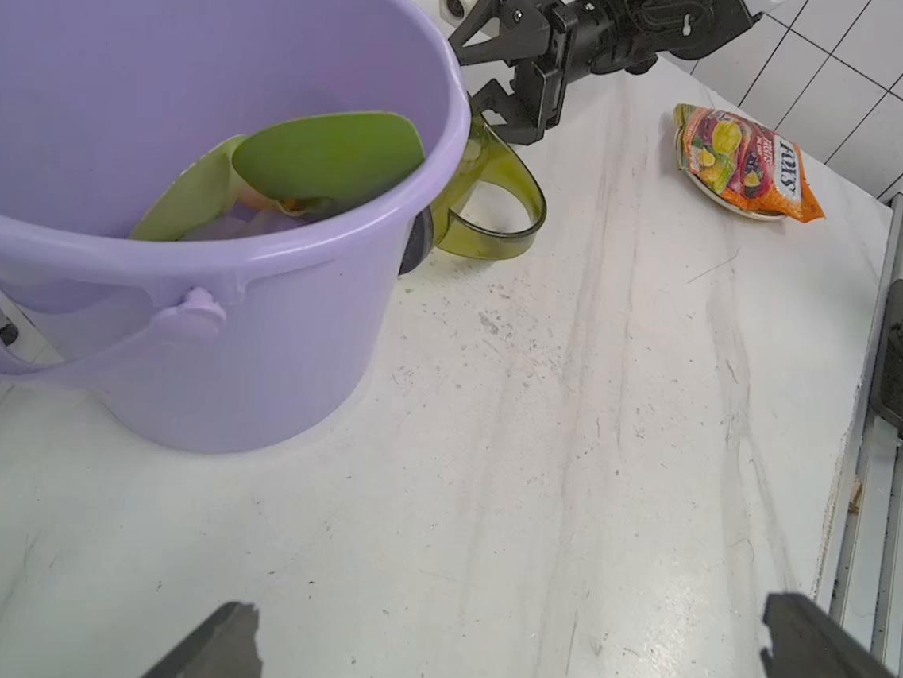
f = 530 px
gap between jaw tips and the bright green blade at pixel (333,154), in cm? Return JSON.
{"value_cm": 19.3}

